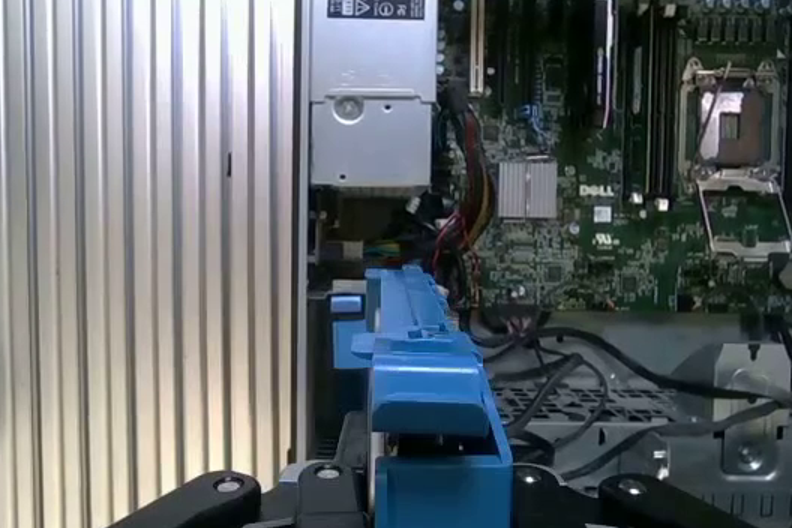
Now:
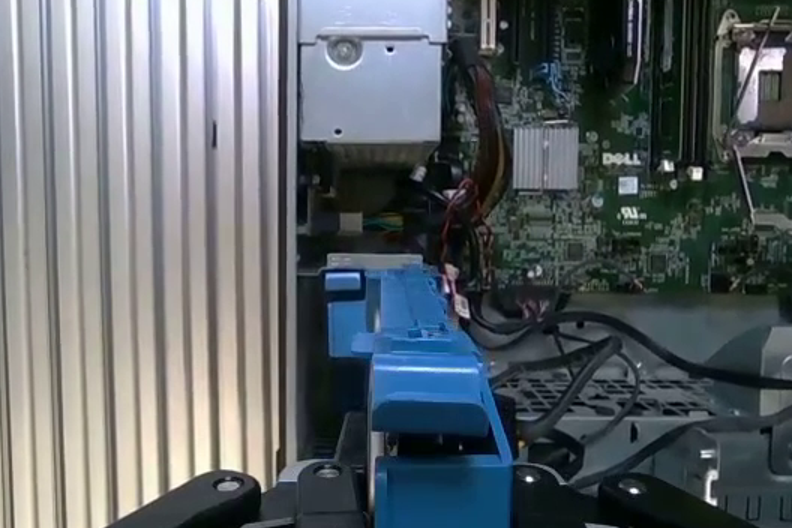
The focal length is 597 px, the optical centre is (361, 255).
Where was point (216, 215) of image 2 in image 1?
[231, 237]
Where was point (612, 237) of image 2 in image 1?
[588, 261]
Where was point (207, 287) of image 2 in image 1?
[222, 302]
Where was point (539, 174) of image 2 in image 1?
[522, 204]
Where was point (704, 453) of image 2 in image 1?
[656, 454]
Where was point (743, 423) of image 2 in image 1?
[693, 428]
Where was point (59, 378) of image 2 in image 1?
[86, 385]
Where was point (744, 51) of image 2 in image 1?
[706, 95]
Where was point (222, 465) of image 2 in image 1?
[233, 466]
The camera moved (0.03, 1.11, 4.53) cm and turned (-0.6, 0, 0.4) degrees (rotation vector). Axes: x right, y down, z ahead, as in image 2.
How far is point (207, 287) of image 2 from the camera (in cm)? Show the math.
Same point in image 1: (222, 302)
Lens distortion: small
With the camera's turn undone = (222, 302) rotated by (0.6, 0, -0.4) degrees = (222, 297)
Parallax in x = 222 - 207 = 15 px
Pixels from centre = 222 - 361 = -139 px
Depth = (focal length * move right - pixels from centre * move ahead) / parallax = (597 * 0.03 - (-139) * 4.53) / 15 = (17.91 - (-629.67)) / 15 = 647.58 / 15 = 43.2 cm
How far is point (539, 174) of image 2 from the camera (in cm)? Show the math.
Same point in image 1: (522, 204)
Lens distortion: small
With the camera's turn undone = (522, 204) rotated by (0.6, 0, -0.4) degrees = (522, 197)
Parallax in y = 197 - 174 = 23 px
Pixels from centre = 197 - 255 = -58 px
Depth = (focal length * move down - pixels from centre * move ahead) / parallax = (597 * 1.11 - (-58) * 4.53) / 23 = (662.67 - (-262.74)) / 23 = 925.41 / 23 = 40.2 cm
